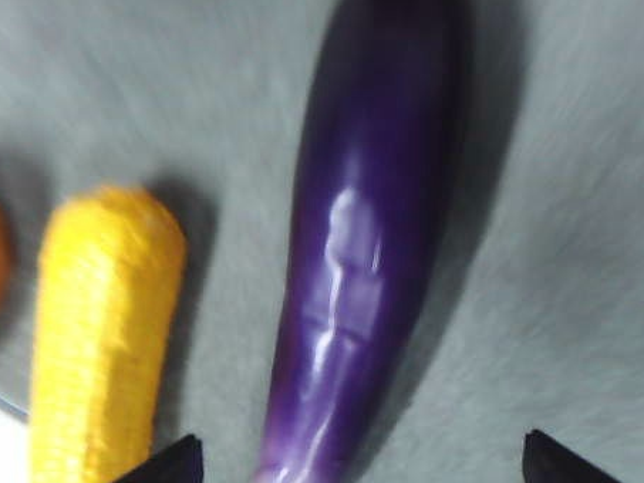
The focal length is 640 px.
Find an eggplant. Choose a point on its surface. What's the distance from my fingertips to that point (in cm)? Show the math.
Where the fingertips would meet: pixel (367, 453), depth ≈ 12.3 cm
Eggplant: pixel (387, 94), depth ≈ 17.6 cm
Ahead = object depth - fingertip depth = 17.6 - 12.3 = 5.3 cm
Right of the fingertips ≈ 0.6 cm
Down from the fingertips ≈ -8.6 cm
Straight-line distance = √(ahead² + right² + down²) = √(5.3² + 0.6² + (-8.6)²) = 10.1 cm
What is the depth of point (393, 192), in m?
0.175
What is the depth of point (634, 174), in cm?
18.9
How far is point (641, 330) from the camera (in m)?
0.191
